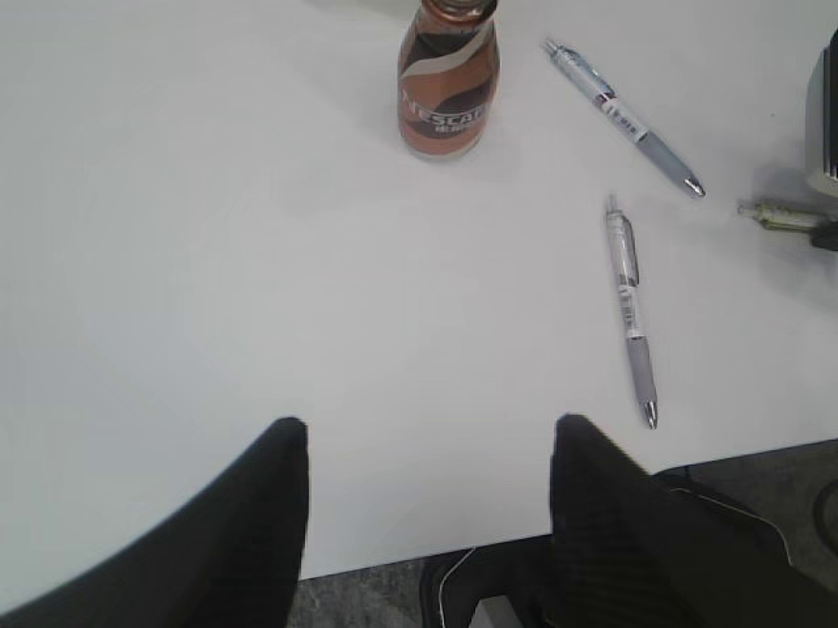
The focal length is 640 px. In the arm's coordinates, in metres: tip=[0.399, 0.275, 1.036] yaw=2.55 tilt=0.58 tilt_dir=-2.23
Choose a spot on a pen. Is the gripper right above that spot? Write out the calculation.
Pen: pixel (566, 59)
Going straight down, the gripper lands at: (404, 440)
Offset right in the image ≈ 0.107 m
Offset up in the image ≈ 0.254 m
Image right, in the arm's axes = (cos(yaw), sin(yaw)) = (cos(2.55), sin(2.55)) = (-0.830, 0.558)
Image up, in the arm's axes = (-sin(yaw), cos(yaw)) = (-0.558, -0.830)
Move = offset right × image right + offset up × image up = 0.107 × (-0.830, 0.558) + 0.254 × (-0.558, -0.830) = (-0.231, -0.151) m
Goal = tip + move = (0.399, 0.275) + (-0.231, -0.151) = (0.168, 0.124) m
Distance to move = √((-0.231)² + (-0.151)²) = 0.276 m
Lined up (within 0.02 m)? 0.276 ≥ 0.02, so no
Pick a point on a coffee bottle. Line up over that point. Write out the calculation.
Coffee bottle: pixel (449, 59)
Going straight down, the gripper lands at: (404, 440)
Offset right in the image ≈ 0.019 m
Offset up in the image ≈ 0.187 m
Image right, in the arm's axes = (cos(yaw), sin(yaw)) = (cos(2.55), sin(2.55)) = (-0.830, 0.558)
Image up, in the arm's axes = (-sin(yaw), cos(yaw)) = (-0.558, -0.830)
Move = offset right × image right + offset up × image up = 0.019 × (-0.830, 0.558) + 0.187 × (-0.558, -0.830) = (-0.120, -0.145) m
Goal = tip + move = (0.399, 0.275) + (-0.120, -0.145) = (0.279, 0.130) m
Distance to move = √((-0.120)² + (-0.145)²) = 0.188 m
Already lined up (within 0.02 m)? 0.188 ≥ 0.02, so no
